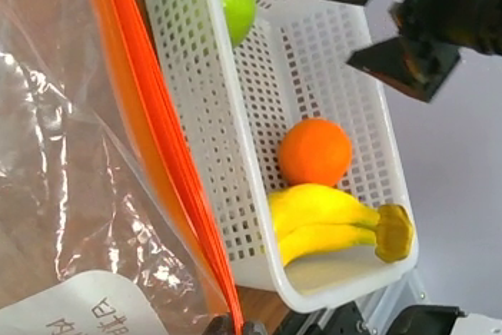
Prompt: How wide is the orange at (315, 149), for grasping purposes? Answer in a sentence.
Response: The physical width of the orange at (315, 149) comes out to 2.9 in.

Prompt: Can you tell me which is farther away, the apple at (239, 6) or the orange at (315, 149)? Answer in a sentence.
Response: Depth comparison of the apple at (239, 6) and the orange at (315, 149): the farther is the orange.

